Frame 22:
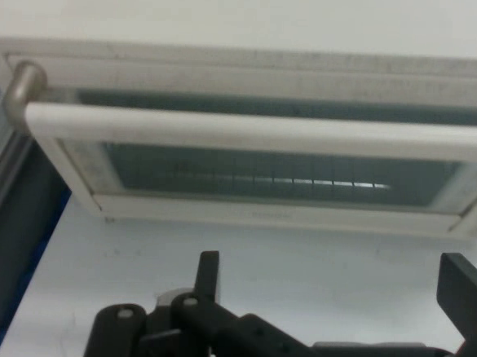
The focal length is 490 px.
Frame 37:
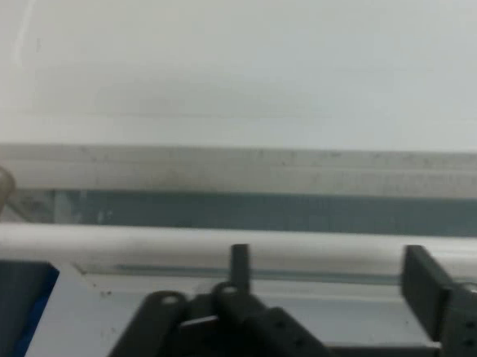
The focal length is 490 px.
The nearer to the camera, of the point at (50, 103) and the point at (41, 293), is the point at (50, 103).
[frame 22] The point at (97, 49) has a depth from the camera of 33 cm.
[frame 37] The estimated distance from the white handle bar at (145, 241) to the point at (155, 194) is 6 cm.
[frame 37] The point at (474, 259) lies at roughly 25 cm from the camera.
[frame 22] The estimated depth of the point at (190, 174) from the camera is 59 cm.
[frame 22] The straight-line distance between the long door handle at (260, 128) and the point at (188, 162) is 28 cm.
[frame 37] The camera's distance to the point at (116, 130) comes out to 28 cm.
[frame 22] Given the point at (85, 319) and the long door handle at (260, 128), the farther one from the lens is the point at (85, 319).
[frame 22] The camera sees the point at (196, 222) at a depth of 60 cm.
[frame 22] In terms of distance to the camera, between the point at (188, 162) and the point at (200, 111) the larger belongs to the point at (188, 162).
